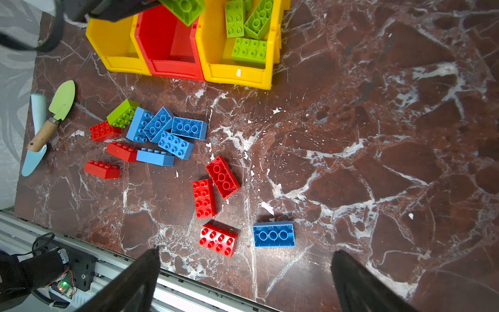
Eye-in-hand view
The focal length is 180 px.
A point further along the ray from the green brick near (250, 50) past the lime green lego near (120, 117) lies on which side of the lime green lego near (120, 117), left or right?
left
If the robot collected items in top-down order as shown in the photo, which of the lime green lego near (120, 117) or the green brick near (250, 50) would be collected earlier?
the green brick
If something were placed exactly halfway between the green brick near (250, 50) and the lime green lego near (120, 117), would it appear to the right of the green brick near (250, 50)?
no
